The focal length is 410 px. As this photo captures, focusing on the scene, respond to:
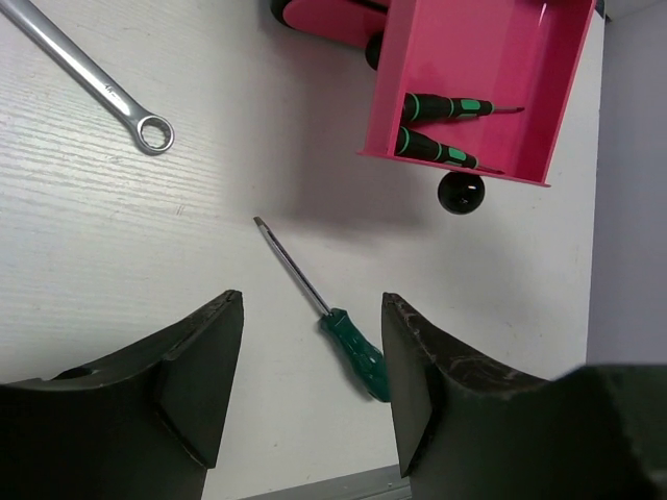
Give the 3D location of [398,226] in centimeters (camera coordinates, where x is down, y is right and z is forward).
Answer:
(-2.6, 7.0, 39.4)

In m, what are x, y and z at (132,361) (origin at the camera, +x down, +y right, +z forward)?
(0.022, -0.039, 0.082)

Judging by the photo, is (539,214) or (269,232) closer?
(269,232)

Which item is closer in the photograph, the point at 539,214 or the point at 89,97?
the point at 89,97

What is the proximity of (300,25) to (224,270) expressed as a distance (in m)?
0.19

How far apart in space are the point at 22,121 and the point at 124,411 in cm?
23.0

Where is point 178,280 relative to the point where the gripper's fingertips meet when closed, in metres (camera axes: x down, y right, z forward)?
(0.001, -0.093, 0.124)

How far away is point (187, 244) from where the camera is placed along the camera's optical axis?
277 mm

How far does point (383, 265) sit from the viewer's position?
15.03 inches

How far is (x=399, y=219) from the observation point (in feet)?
1.29

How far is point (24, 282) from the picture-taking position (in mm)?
224

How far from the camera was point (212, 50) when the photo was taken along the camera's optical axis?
286 millimetres

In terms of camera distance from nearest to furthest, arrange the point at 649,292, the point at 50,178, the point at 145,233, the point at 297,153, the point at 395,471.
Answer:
the point at 50,178
the point at 145,233
the point at 297,153
the point at 395,471
the point at 649,292

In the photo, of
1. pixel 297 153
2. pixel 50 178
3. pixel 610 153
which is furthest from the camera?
pixel 610 153

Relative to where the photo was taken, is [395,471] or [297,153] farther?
[395,471]

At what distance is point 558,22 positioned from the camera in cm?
29.4

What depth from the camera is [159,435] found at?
0.259 feet

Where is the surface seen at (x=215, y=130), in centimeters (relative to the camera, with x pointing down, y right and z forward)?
(-8.7, -7.8, 28.8)

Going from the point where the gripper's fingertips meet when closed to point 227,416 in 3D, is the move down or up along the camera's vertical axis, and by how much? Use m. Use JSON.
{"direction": "down", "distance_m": 0.100}

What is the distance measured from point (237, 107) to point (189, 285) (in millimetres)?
133

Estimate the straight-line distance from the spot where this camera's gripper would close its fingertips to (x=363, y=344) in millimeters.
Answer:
205

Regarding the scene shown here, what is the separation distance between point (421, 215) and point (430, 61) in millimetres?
185

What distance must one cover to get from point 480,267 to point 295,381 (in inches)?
10.45

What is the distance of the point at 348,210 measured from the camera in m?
0.36

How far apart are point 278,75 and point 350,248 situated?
152 millimetres

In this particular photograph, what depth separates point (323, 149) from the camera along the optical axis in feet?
1.12

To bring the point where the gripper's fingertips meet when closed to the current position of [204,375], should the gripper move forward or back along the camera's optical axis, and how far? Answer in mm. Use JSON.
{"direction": "back", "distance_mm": 44}
